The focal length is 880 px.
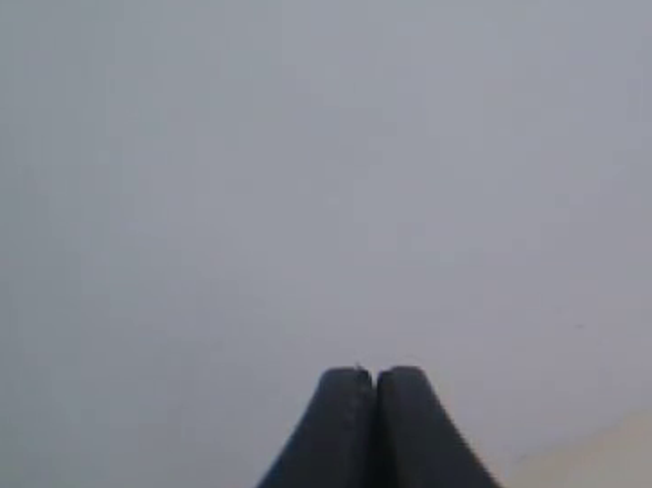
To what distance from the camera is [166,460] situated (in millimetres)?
740

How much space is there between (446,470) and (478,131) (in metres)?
0.59

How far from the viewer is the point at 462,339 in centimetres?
70.6

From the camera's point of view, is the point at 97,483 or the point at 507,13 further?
the point at 97,483

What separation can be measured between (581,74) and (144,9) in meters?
0.33

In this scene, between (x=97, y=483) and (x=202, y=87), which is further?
(x=97, y=483)

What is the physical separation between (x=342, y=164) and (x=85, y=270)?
216mm

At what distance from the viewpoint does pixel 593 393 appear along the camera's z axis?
2.342ft

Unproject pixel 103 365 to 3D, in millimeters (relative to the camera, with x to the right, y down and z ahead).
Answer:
(-176, 95, 721)

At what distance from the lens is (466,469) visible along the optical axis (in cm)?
9.1

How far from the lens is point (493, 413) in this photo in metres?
0.72

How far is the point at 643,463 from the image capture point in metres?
0.63

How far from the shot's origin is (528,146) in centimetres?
66.4

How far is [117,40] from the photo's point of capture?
0.65 meters

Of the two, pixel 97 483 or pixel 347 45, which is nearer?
pixel 347 45

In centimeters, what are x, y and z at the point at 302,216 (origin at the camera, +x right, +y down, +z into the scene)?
(-1.8, -2.2, 68.4)

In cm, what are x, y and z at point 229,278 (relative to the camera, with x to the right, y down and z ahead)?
(-7.6, 2.7, 70.0)

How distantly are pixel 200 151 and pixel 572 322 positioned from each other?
0.32 meters

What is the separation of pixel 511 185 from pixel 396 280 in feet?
0.38

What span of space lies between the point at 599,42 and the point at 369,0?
173mm

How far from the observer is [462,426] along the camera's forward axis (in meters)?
0.72
